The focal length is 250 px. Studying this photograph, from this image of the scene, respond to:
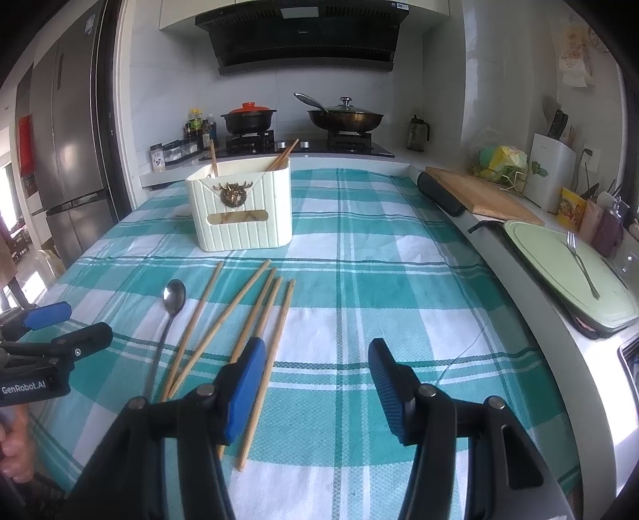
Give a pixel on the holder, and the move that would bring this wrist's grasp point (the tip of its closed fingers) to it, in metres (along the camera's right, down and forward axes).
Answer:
(239,208), offset (-0.113, -0.136, 0.208)

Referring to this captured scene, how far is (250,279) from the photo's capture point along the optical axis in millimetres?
315

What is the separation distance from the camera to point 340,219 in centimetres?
46.1

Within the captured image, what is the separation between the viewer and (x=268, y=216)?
0.351 m

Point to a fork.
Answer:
(581,263)

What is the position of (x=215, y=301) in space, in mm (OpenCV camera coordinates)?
(-125, 31, 286)

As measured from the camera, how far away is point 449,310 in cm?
27.2

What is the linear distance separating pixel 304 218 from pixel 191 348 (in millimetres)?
328

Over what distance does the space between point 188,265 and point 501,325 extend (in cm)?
45.6

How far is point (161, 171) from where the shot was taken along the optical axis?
2.437 feet

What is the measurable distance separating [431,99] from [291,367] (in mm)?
1273

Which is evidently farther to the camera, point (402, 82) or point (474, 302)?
point (402, 82)

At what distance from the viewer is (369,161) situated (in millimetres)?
715

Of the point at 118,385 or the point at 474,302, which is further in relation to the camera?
the point at 474,302

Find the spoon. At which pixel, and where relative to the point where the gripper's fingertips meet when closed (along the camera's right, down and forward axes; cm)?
(170, 320), offset (-17.7, 1.6, 12.8)

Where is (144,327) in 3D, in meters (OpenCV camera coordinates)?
(-0.212, 0.062, 0.245)

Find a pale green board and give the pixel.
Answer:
[550, 263]

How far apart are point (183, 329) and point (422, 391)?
25.7 cm

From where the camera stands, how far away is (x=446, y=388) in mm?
190

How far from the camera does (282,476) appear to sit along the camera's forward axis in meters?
0.135

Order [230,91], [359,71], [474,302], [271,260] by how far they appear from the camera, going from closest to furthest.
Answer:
1. [474,302]
2. [271,260]
3. [359,71]
4. [230,91]
